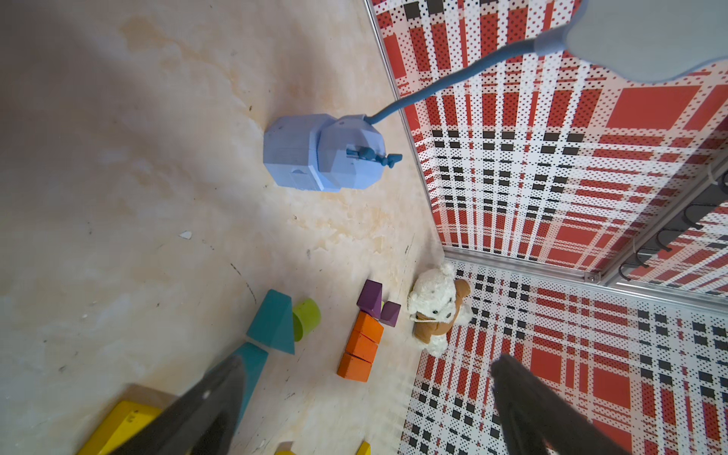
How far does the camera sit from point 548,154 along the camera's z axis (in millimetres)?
481

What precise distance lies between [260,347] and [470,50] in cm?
45.4

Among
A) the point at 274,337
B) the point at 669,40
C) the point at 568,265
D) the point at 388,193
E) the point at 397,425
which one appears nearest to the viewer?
the point at 669,40

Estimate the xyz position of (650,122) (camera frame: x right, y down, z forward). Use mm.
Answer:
(406, -138, 365)

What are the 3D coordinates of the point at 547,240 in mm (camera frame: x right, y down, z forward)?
(499, 41, 707)

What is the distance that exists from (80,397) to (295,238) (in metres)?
0.17

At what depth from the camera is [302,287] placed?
285mm

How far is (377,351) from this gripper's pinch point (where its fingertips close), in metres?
0.44

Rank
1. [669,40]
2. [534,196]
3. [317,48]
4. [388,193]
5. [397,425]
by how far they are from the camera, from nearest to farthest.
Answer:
[669,40] → [317,48] → [388,193] → [534,196] → [397,425]

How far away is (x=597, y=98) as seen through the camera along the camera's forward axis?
366 mm

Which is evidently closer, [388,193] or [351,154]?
[351,154]

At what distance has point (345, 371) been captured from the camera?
1.225ft

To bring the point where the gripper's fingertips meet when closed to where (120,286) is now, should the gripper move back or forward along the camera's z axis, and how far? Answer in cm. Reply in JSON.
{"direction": "forward", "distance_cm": 5.3}

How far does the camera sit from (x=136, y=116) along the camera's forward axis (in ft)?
0.47

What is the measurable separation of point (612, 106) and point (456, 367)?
2.385ft

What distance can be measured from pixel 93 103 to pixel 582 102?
535 millimetres

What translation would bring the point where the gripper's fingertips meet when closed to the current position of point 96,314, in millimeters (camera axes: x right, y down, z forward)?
(-150, -4, 46)

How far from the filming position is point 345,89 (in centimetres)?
30.3

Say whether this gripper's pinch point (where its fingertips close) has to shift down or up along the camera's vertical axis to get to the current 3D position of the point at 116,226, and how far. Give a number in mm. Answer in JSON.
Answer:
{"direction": "up", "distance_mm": 50}

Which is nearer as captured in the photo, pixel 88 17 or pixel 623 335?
pixel 88 17

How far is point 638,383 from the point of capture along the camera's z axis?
0.64 m

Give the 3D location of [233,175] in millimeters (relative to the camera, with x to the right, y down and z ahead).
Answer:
(-104, -36, 198)

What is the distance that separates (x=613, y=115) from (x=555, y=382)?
66.2 cm

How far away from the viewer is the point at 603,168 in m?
0.46

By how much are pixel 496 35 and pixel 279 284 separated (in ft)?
1.34

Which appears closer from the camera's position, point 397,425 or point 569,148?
point 569,148

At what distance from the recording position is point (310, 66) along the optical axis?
0.25 m
